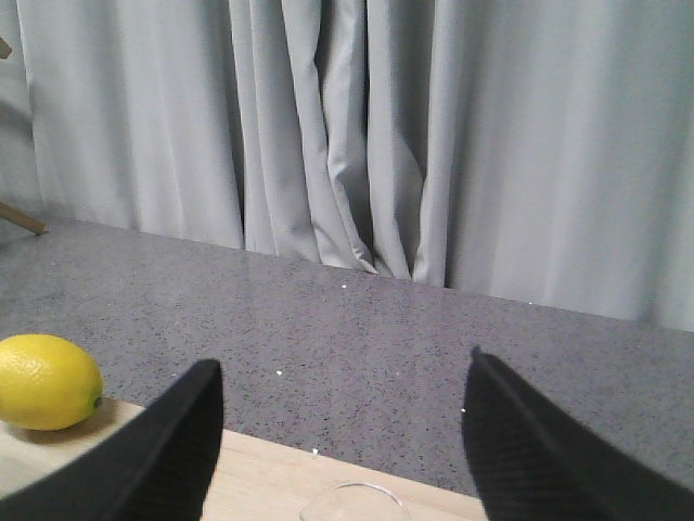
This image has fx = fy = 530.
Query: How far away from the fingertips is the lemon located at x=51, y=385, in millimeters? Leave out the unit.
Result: 317
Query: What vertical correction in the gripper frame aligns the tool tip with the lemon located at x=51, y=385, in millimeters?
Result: down by 139
